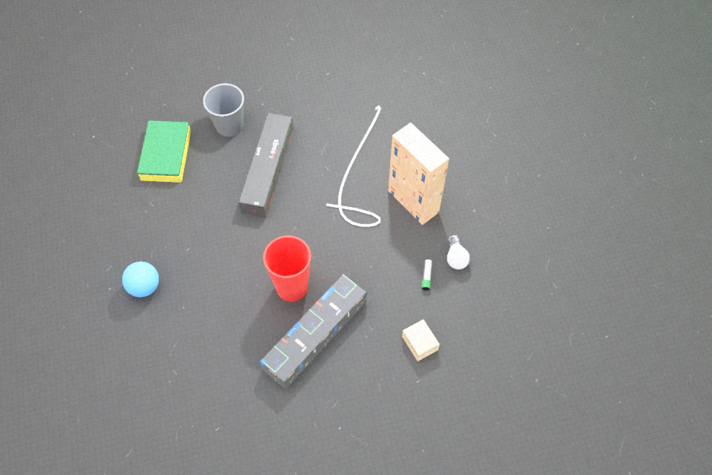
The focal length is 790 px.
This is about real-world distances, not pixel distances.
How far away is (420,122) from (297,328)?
47.0 centimetres

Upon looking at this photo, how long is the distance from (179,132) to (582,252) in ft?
2.395

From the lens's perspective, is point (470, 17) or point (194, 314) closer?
point (194, 314)

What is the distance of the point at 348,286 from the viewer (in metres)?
1.255

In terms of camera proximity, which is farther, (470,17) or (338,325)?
(470,17)

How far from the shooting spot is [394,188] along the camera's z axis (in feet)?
4.437

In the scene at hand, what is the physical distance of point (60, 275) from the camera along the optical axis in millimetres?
1304

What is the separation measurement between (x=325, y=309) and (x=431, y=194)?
0.820ft

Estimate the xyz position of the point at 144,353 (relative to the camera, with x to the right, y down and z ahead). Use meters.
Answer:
(-0.331, 0.182, 1.241)

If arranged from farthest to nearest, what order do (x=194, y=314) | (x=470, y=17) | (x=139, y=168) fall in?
(x=470, y=17) > (x=139, y=168) > (x=194, y=314)

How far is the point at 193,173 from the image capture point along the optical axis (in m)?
1.400

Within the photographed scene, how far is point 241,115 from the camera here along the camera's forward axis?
1401mm

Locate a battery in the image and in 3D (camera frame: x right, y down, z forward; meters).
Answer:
[426,274], at (0.115, 0.061, 1.291)

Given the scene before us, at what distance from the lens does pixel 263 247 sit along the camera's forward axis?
1.330 m

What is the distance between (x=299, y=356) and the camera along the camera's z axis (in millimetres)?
1200

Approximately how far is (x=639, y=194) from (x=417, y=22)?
54.4 centimetres

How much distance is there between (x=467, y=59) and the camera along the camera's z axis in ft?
5.009

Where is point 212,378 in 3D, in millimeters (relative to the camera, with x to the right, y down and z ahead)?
(-221, 217, 1222)
